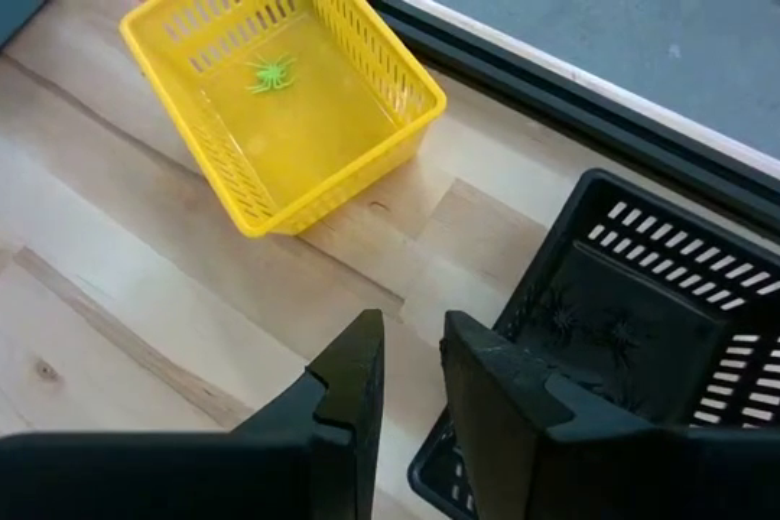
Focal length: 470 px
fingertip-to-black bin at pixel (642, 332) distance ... 7 inches
